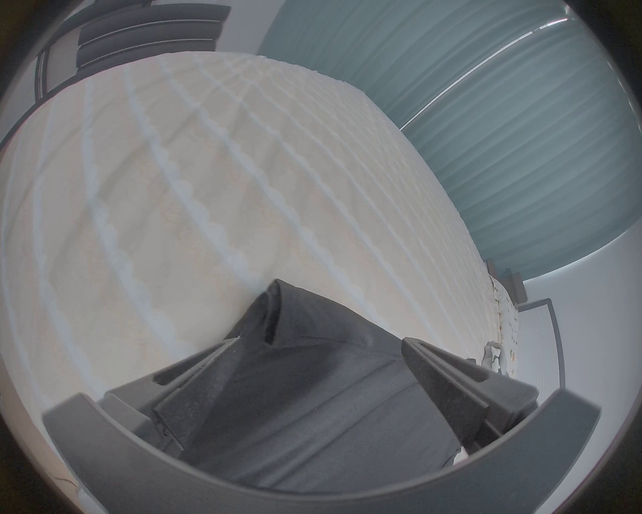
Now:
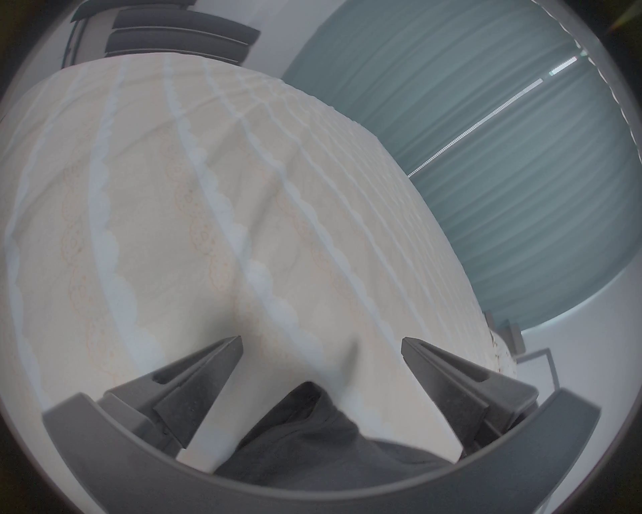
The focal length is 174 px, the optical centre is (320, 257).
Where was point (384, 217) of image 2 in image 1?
[366, 163]
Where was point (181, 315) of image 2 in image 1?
[236, 216]
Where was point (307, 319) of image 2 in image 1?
[306, 221]
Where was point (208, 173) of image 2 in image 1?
[233, 143]
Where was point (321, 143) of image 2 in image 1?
[307, 109]
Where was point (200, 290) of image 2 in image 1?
[244, 204]
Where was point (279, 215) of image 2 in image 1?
[282, 164]
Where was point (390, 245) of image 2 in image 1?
[370, 183]
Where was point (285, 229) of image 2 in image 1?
[287, 172]
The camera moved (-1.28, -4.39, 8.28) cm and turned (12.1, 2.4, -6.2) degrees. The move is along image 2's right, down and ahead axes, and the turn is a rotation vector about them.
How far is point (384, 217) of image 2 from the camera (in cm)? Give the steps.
Same point in image 1: (366, 163)
Lens distortion: too large to triangulate
Depth by eye ≈ 29.1 cm
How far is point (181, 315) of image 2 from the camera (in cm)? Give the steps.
Same point in image 1: (236, 216)
Lens distortion: too large to triangulate
Depth by eye ≈ 7.0 cm
